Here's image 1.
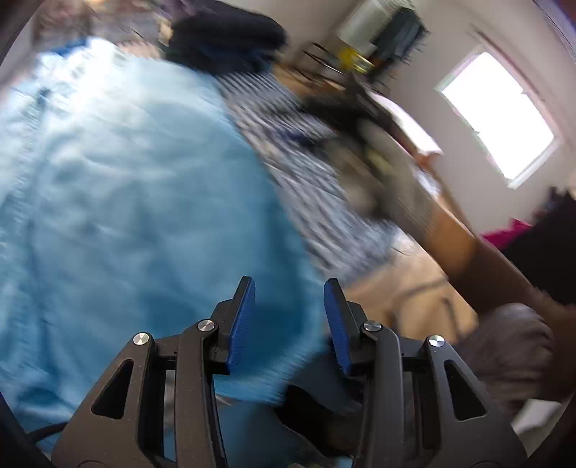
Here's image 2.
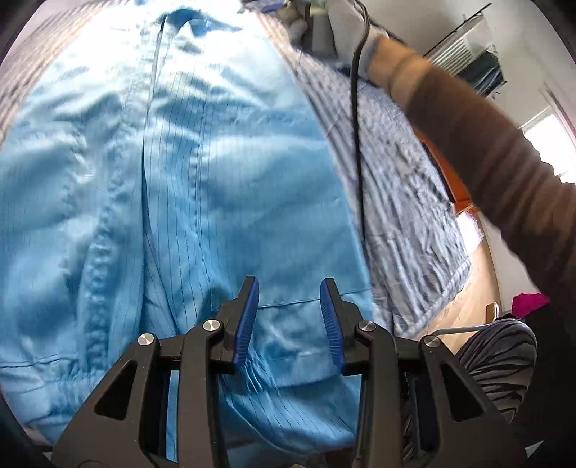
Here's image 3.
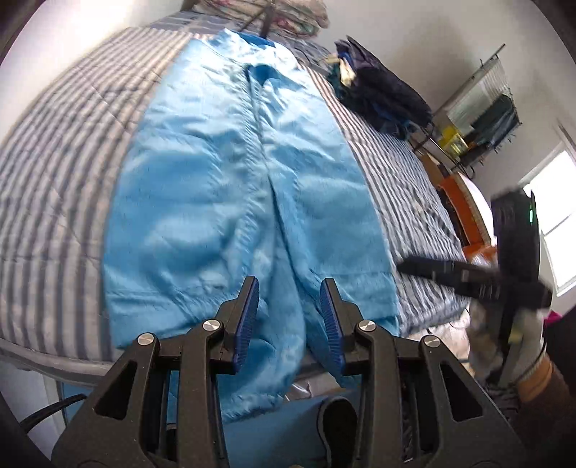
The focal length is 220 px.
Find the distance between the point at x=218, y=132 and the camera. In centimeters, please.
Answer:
23.5 centimetres
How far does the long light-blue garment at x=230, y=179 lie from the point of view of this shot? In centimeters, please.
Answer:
22.0 centimetres
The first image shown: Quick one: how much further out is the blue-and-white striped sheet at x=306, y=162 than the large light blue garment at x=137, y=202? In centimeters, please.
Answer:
18.9 centimetres
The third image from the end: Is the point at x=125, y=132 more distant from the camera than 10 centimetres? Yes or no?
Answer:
yes
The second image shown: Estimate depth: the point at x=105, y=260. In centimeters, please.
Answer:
8.5 centimetres
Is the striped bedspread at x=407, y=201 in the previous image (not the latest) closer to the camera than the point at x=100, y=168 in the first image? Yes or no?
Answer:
no
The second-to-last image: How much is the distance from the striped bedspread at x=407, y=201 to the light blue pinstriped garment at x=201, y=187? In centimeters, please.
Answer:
27.8 centimetres
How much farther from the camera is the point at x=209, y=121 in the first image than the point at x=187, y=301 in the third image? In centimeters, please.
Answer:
15.2 centimetres
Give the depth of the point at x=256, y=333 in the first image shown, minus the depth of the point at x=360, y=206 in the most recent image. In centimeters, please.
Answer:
-7.5 centimetres
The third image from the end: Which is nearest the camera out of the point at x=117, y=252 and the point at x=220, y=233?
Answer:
the point at x=117, y=252
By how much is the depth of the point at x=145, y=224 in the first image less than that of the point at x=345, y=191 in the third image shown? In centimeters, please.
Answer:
7.7 centimetres
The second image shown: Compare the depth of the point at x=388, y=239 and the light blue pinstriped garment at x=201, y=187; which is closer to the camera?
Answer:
the light blue pinstriped garment at x=201, y=187
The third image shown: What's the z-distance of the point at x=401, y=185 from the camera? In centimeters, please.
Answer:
43.5 centimetres
